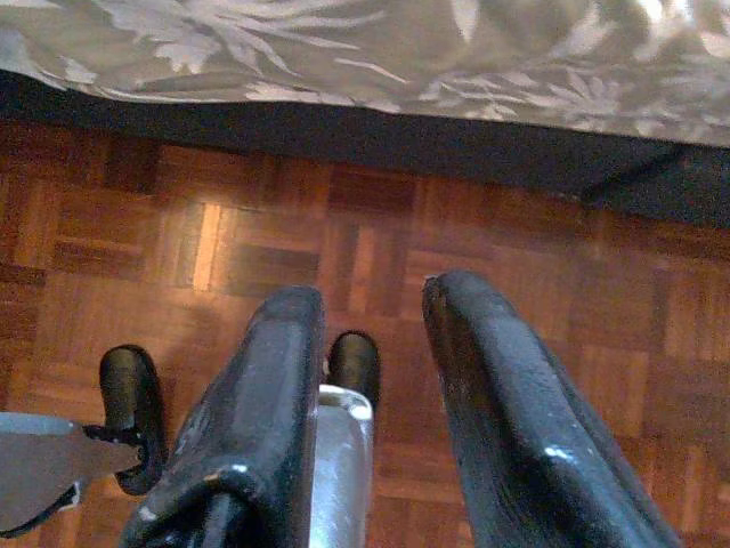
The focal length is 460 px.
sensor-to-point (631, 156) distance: 52 cm
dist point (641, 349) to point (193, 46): 73 cm
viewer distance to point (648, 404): 71 cm
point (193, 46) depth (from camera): 37 cm
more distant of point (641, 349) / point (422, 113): Point (641, 349)
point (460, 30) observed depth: 33 cm
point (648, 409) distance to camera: 71 cm
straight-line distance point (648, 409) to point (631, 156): 42 cm
